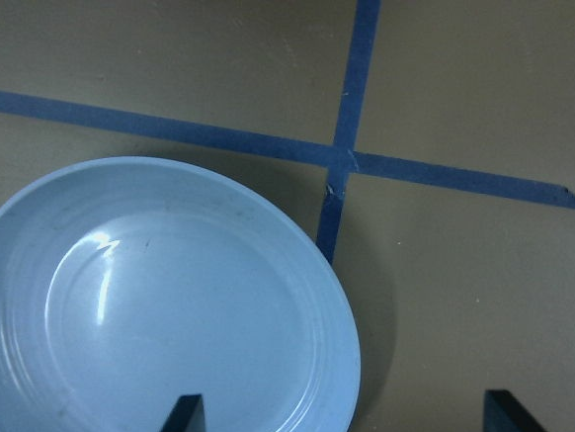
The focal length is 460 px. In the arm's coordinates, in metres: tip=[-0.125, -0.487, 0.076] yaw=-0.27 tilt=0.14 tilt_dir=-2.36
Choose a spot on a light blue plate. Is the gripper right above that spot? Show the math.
Light blue plate: at (150, 282)
Spot straight below the gripper: (341, 336)
Offset right in the image ~ -0.097 m
Offset up in the image ~ 0.021 m
Image right, in the arm's axes = (cos(yaw), sin(yaw)) = (cos(-0.27), sin(-0.27)) = (0.964, -0.267)
Image up, in the arm's axes = (-sin(yaw), cos(yaw)) = (0.267, 0.964)
Move = offset right * image right + offset up * image up = -0.097 * (0.964, -0.267) + 0.021 * (0.267, 0.964) = (-0.088, 0.046) m
Goal = tip + move = (-0.125, -0.487) + (-0.088, 0.046) = (-0.213, -0.441) m
Distance to move = sqrt((-0.088)**2 + 0.046**2) = 0.099 m
Lined up (within 0.02 m)? 0.099 >= 0.02, so no
